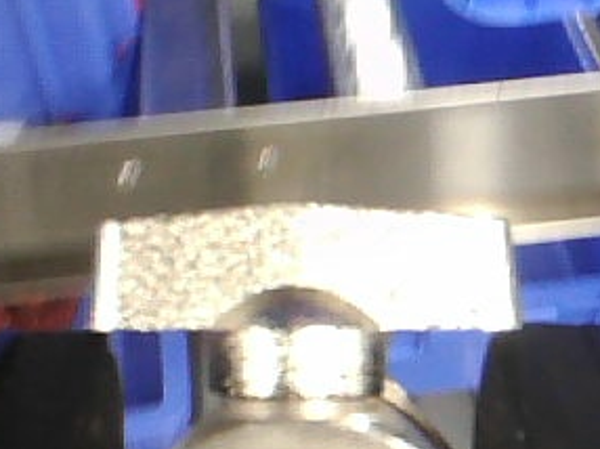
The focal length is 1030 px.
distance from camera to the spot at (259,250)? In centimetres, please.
11.4 centimetres
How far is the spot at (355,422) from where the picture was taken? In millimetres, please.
109 millimetres
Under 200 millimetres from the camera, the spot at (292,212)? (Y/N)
Y
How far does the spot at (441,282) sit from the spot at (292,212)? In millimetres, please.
19 millimetres
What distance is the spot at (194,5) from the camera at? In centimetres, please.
48.5 centimetres
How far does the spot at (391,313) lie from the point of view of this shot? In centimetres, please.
11.8 centimetres
